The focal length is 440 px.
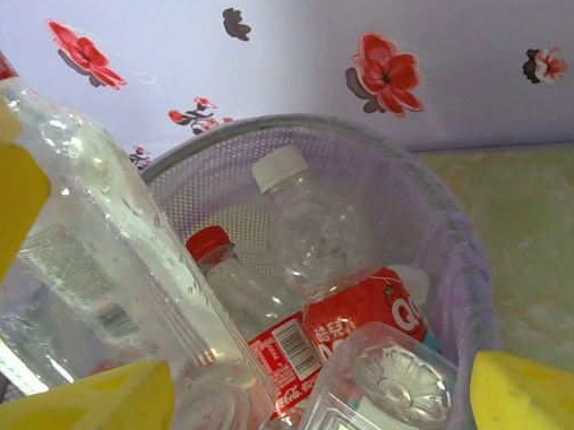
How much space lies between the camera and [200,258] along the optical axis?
302 mm

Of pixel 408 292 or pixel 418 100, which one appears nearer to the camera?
pixel 408 292

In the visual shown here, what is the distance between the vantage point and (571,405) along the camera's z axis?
0.07m

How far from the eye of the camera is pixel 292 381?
26.1cm

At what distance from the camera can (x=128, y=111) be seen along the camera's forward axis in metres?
0.71

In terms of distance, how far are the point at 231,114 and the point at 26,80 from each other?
368mm

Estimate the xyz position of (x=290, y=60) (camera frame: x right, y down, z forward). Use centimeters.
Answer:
(0.4, -17.8, 50.3)

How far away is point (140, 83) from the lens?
636mm

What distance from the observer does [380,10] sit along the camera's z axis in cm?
40.8

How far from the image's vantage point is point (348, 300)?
0.748ft

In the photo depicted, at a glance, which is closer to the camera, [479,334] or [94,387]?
[94,387]

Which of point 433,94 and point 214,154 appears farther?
point 433,94

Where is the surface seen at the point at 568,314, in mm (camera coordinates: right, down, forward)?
(246, 86, 369)

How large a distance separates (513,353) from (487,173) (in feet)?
0.65

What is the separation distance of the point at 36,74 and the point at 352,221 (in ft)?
2.18

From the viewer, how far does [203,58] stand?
548 millimetres

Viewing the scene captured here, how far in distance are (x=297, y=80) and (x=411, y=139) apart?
6.33 inches
